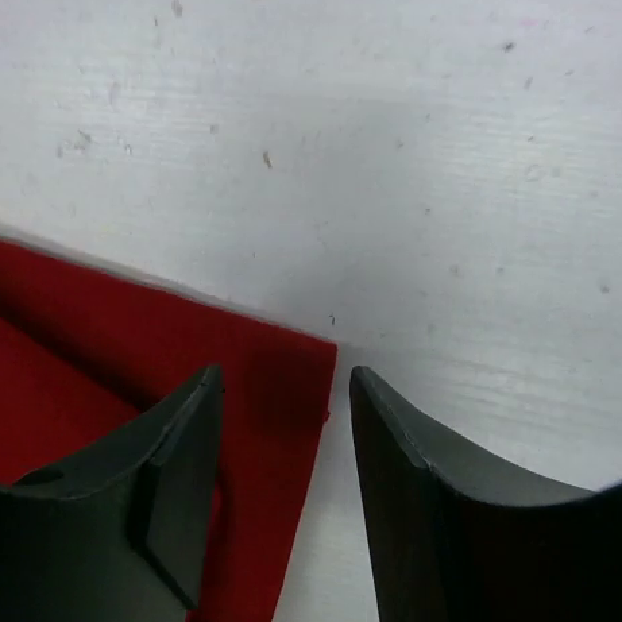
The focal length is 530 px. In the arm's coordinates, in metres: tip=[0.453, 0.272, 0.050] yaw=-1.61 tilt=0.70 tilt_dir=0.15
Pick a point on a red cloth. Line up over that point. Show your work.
Red cloth: pixel (267, 374)
Spot straight below the gripper: (296, 357)
Gap right in the image ≈ -0.010 m
Gap up in the image ≈ -0.006 m
Image right, in the arm's axes = (cos(yaw), sin(yaw)) = (cos(-1.61), sin(-1.61)) = (-0.039, -0.999)
Image up, in the arm's axes = (-sin(yaw), cos(yaw)) = (0.999, -0.039)
Move = gap right · image right + gap up · image up = -0.010 · (-0.039, -0.999) + (-0.006) · (0.999, -0.039) = (-0.006, 0.010) m
Goal = tip + move = (0.453, 0.272) + (-0.006, 0.010) = (0.447, 0.282) m
Distance to move = √((-0.006)² + 0.010²) = 0.012 m
Lined up before moving (within 0.02 m)? 0.012 < 0.02, so yes
